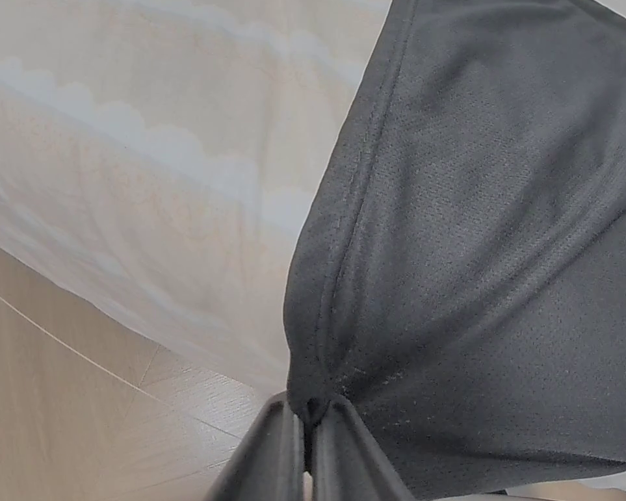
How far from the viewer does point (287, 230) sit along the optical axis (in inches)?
4.47

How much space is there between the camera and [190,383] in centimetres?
46.0

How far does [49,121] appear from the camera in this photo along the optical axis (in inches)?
4.59

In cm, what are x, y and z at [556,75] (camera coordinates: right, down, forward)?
(14.1, -9.8, 15.3)

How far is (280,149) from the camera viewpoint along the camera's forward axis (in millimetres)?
120

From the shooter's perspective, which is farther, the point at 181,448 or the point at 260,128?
the point at 181,448

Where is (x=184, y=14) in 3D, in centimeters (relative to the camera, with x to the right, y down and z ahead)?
(-6.6, -12.0, 14.1)

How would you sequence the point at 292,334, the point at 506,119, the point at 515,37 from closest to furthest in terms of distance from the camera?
the point at 292,334 < the point at 506,119 < the point at 515,37

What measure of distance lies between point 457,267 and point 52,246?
0.205m

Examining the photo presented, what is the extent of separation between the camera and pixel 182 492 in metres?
0.405

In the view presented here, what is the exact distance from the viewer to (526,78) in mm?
148

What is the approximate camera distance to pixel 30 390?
0.418 meters

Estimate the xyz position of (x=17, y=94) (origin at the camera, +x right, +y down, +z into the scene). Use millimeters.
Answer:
(-141, -72, 117)

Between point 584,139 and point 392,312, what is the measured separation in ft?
0.445

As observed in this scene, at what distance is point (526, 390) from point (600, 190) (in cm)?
9.5

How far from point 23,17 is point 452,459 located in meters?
0.307

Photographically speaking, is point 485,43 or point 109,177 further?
point 485,43

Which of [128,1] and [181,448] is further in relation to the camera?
[181,448]

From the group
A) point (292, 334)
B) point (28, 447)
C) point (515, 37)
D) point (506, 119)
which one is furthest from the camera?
point (28, 447)

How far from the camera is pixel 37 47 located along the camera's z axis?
0.406 ft

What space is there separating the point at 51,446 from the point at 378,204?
23.66 inches

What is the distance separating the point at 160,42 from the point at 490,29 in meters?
0.180

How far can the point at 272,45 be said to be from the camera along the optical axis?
139mm
